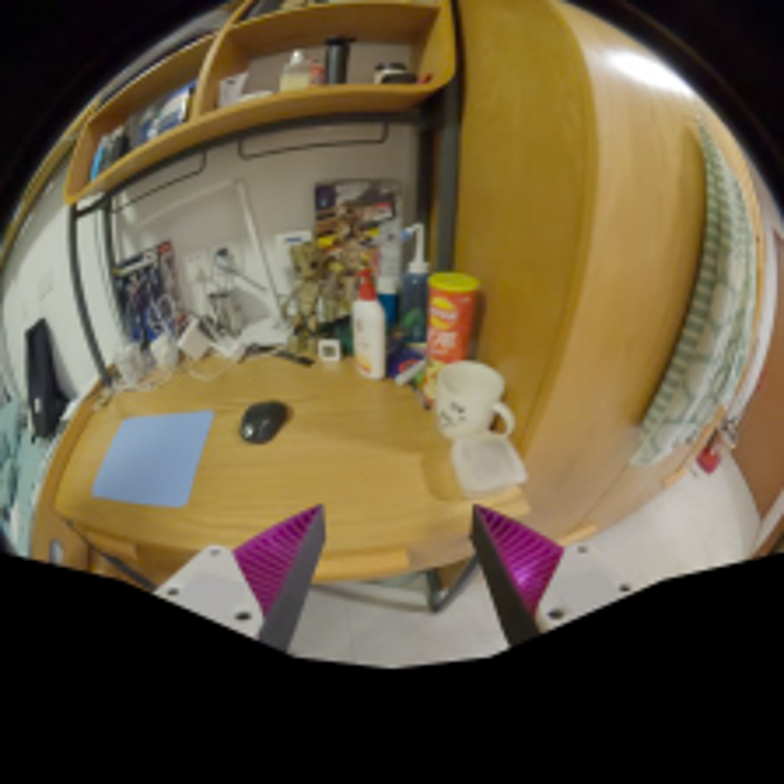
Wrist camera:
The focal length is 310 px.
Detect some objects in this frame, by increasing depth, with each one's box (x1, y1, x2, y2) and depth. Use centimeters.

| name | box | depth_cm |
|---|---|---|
| white mug | [434, 360, 514, 441] | 39.5 |
| red chip canister | [424, 273, 480, 402] | 39.7 |
| blue mouse pad | [91, 413, 214, 508] | 39.8 |
| black computer mouse | [242, 402, 290, 444] | 44.5 |
| white bottle with red cap | [354, 270, 385, 382] | 49.8 |
| white cable | [112, 368, 178, 392] | 60.2 |
| small white cube | [318, 340, 343, 360] | 62.0 |

